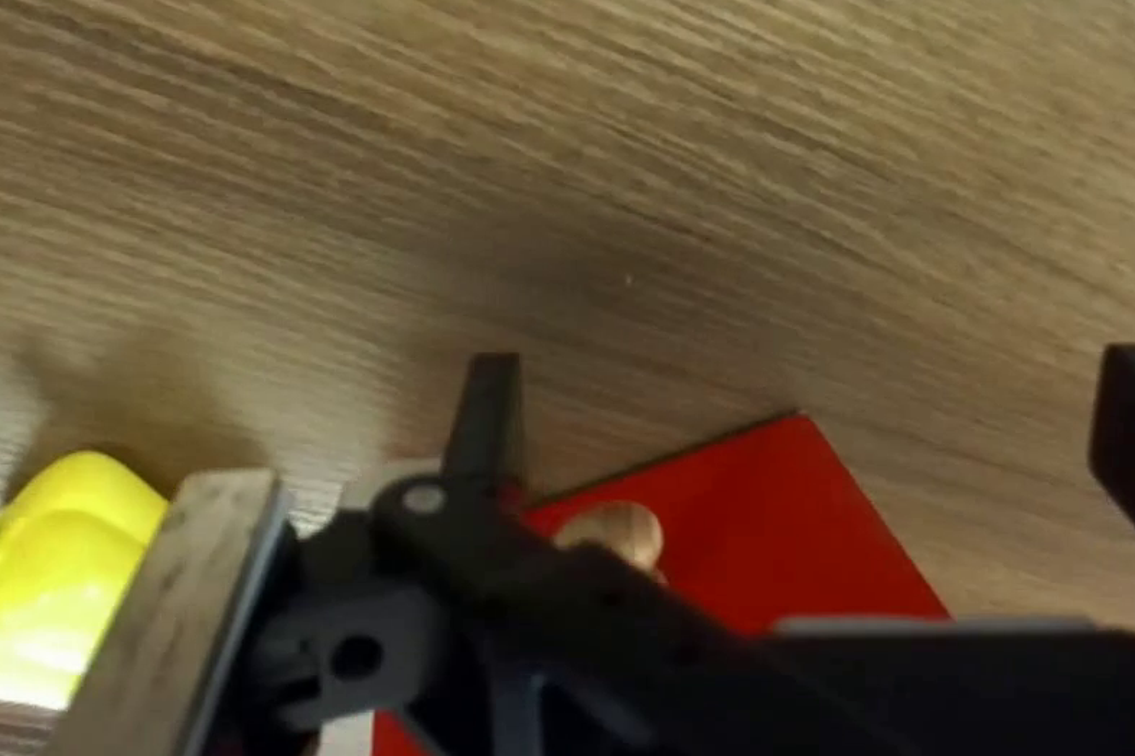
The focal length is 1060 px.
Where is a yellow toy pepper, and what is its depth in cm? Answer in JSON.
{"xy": [54, 557], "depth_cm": 21.2}
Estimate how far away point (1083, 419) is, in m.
0.293
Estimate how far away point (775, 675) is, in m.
0.079
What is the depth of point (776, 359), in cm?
26.7
